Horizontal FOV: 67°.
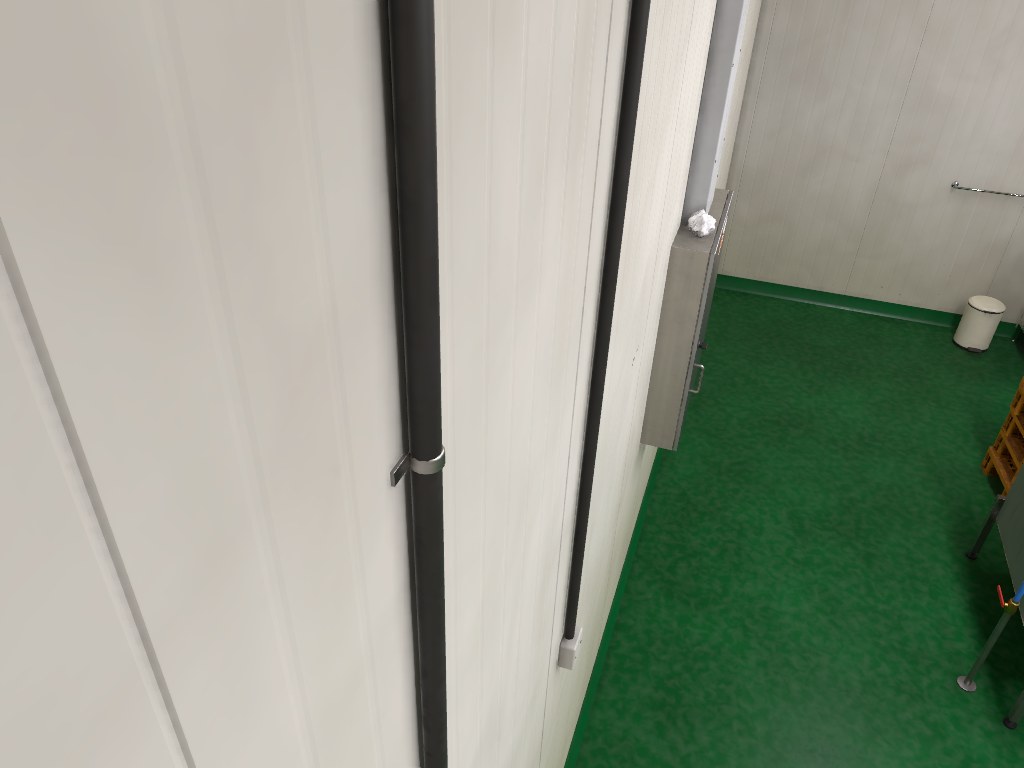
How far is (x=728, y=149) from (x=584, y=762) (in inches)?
159.17

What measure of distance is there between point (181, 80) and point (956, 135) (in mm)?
6353

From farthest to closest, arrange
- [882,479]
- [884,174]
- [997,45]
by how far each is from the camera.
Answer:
[884,174] > [997,45] > [882,479]

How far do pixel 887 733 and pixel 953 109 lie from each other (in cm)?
432.9

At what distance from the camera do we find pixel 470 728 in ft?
3.87

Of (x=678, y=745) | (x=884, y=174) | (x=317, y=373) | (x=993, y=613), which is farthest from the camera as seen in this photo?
(x=884, y=174)

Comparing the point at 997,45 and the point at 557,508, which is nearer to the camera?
the point at 557,508

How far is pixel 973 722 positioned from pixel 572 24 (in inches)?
140.12

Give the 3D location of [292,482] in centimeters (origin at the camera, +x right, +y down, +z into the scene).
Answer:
(-14.3, 6.4, 50.0)

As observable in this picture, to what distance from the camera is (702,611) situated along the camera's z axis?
3721mm

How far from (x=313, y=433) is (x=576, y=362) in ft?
3.03

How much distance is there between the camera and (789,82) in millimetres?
5666

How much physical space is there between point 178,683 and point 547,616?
135.7cm

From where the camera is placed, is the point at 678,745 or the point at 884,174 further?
the point at 884,174

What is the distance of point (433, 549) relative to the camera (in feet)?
2.40

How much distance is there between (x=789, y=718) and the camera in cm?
326.3

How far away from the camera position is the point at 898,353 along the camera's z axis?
581.9 centimetres

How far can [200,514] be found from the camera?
1.353ft

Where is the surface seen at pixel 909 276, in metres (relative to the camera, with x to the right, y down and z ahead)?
(3.156, -0.853, 6.110)

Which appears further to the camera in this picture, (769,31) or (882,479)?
(769,31)

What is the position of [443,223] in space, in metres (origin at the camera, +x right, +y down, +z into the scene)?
(-0.058, -0.136, 0.654)

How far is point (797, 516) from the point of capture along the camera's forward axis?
4297 mm

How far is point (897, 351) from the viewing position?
584.3cm
